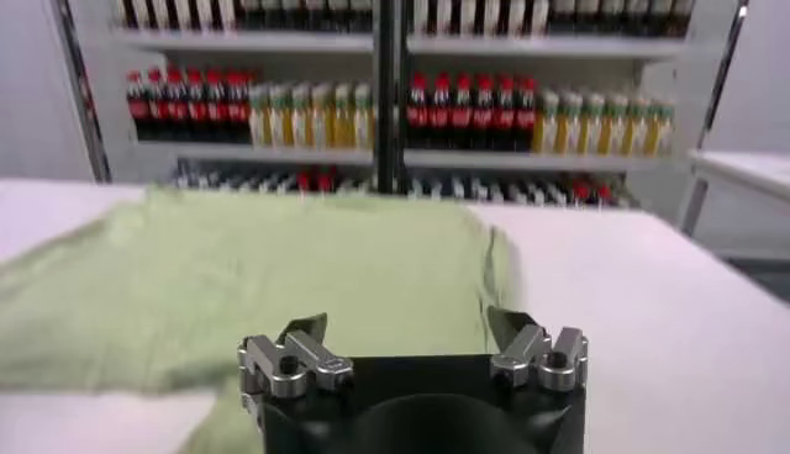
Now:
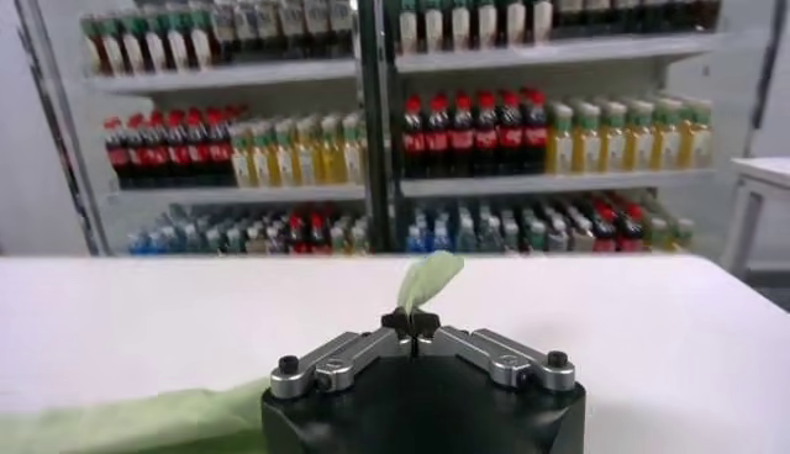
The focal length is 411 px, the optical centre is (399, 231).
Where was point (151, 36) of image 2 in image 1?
out of view
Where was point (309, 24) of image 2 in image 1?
out of view
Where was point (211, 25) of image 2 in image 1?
out of view
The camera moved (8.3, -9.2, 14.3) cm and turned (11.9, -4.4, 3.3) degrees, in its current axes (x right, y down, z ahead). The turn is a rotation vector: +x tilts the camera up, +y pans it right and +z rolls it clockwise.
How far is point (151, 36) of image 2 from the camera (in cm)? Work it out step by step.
In image 1: out of view, so can't triangulate
Depth ~ 121.9 cm
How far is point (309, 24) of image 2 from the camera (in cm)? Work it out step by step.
In image 1: out of view, so can't triangulate
Depth ~ 117.7 cm
